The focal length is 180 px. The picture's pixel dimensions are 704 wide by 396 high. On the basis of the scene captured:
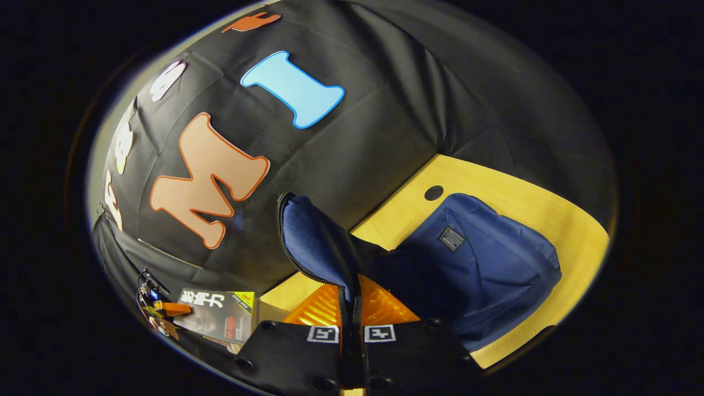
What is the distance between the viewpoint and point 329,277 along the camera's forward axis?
110 mm

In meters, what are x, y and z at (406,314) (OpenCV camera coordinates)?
(0.031, 0.072, 0.077)

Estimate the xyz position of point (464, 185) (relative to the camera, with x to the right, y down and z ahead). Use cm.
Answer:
(29.5, -5.2, 38.6)

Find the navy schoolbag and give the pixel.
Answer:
(484, 264)

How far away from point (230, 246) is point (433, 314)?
1.950 feet

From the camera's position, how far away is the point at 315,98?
383 millimetres

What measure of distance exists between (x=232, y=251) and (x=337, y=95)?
25.18 inches

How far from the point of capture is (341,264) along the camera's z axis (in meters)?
0.121

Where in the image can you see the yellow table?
(550, 209)

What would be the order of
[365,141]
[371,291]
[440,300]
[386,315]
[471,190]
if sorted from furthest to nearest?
[365,141]
[471,190]
[440,300]
[371,291]
[386,315]

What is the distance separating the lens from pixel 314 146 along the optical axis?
17.35 inches

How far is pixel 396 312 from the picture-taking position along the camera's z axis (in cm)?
8.1

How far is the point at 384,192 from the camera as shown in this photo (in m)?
0.568

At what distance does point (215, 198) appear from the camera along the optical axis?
39.0cm

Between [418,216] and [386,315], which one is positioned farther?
[418,216]

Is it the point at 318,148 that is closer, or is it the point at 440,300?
the point at 440,300

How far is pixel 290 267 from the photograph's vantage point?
0.614 metres

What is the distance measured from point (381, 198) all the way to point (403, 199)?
0.077 m

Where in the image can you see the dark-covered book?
(220, 316)

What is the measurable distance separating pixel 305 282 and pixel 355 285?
56.4 centimetres
